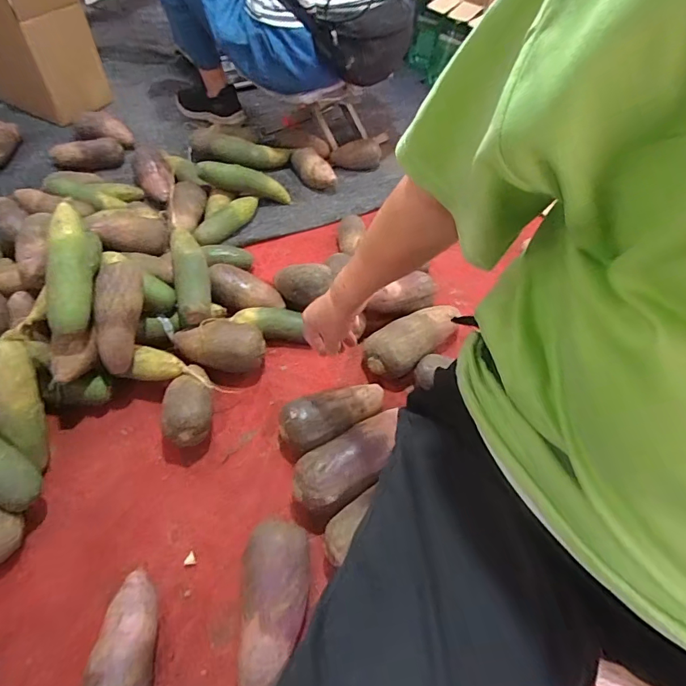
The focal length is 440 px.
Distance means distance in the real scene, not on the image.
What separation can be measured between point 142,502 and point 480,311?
1.758 ft

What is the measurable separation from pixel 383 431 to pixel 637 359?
47.0cm

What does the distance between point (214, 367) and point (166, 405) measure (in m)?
0.113

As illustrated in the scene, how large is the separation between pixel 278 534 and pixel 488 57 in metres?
0.526

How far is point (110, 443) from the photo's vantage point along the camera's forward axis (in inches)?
26.50

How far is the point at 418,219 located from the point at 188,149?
940 mm

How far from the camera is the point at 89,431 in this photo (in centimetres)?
68.4

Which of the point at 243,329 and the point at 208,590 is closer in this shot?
the point at 208,590

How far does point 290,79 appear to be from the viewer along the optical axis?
3.127 feet

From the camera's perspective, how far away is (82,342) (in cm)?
64.3

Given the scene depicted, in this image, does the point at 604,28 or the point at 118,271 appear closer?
the point at 604,28

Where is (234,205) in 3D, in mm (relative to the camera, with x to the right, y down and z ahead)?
(-242, -307, 945)

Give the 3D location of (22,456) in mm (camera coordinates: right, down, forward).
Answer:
(-420, 145, 571)

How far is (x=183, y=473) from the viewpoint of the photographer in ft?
2.180

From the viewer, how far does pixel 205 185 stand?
96.0 centimetres

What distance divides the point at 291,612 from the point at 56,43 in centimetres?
145.7

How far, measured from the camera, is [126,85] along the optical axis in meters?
1.363

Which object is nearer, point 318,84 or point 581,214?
point 581,214

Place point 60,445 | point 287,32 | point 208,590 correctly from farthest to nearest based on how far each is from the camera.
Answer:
1. point 287,32
2. point 60,445
3. point 208,590

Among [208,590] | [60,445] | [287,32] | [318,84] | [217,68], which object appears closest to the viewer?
[208,590]

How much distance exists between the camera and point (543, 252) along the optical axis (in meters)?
0.306

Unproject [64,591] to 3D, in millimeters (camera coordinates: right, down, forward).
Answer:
(-352, 308, 570)

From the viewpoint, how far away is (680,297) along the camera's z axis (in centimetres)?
17.7
